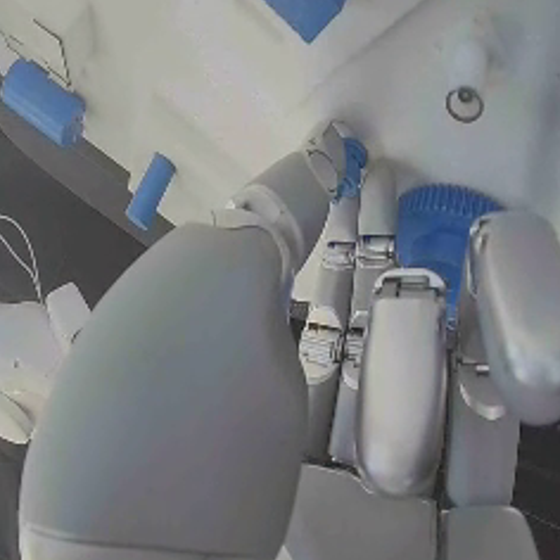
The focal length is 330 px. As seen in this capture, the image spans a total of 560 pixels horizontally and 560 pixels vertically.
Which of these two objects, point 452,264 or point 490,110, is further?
point 452,264

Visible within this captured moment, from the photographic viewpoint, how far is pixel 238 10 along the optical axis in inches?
3.39

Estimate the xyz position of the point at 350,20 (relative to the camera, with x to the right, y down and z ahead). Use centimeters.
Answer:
(1.9, -5.4, 7.2)

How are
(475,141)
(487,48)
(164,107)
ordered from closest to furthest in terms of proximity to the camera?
1. (487,48)
2. (475,141)
3. (164,107)

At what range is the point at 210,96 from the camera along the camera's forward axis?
0.131m

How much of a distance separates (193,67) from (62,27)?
0.211 feet

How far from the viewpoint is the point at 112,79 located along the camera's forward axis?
15.6 centimetres

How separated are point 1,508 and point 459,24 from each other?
145.9 centimetres

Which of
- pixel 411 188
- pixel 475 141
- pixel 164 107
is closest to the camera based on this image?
pixel 475 141

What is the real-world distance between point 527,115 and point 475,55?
0.069ft

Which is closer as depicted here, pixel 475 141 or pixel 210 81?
pixel 475 141

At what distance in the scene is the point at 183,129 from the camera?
0.164 metres

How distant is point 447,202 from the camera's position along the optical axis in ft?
0.330

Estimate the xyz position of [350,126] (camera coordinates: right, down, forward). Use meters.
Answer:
(0.026, -0.044, 0.109)

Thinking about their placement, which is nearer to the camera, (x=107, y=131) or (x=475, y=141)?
(x=475, y=141)

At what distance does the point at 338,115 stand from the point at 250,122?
4.4cm

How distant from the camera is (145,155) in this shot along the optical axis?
0.218 m

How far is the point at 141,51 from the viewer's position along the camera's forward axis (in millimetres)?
124

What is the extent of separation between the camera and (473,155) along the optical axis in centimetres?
9.0

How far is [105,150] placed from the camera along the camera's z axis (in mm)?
260

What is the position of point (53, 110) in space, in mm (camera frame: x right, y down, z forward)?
(-159, -96, 179)

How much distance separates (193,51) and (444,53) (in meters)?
0.091

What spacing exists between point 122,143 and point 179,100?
114 mm
